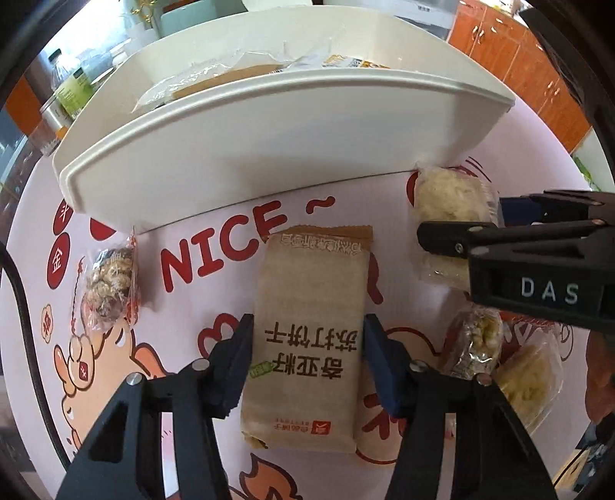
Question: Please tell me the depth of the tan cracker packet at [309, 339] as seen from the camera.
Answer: 0.109m

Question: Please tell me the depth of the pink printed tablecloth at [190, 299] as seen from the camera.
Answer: 0.129m

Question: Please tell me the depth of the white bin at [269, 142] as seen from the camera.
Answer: 0.103m

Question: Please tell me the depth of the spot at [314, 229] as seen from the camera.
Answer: 0.135m

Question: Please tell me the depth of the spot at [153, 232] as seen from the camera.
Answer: 0.145m

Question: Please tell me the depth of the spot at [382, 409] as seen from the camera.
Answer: 0.107m

